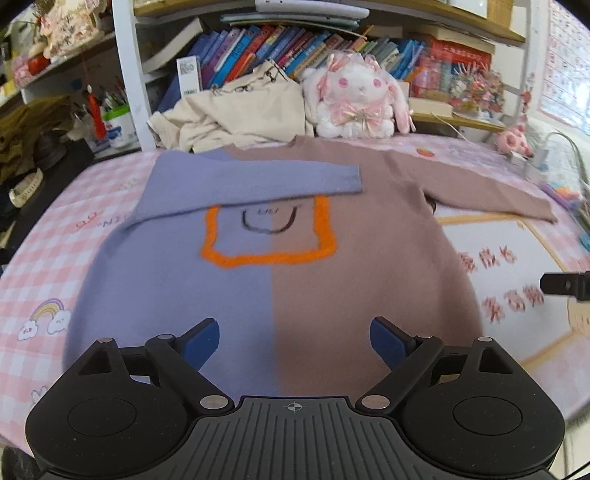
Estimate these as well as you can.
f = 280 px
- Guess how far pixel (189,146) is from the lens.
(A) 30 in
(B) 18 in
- B
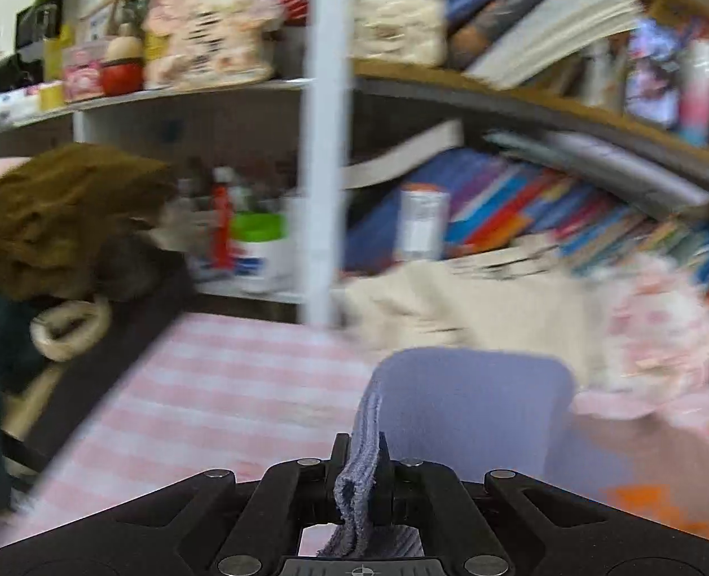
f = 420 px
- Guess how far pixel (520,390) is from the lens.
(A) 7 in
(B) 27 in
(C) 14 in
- A
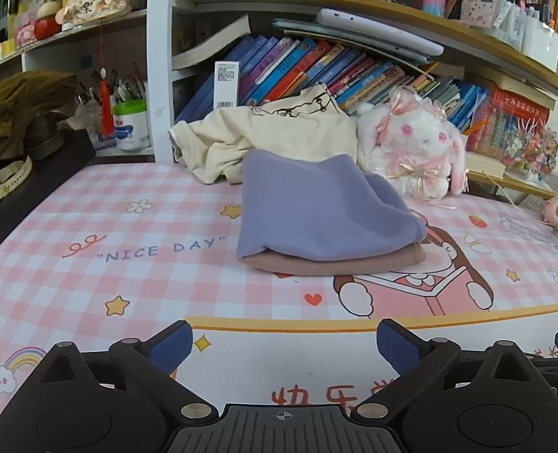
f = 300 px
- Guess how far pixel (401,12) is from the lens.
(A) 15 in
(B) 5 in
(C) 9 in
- A
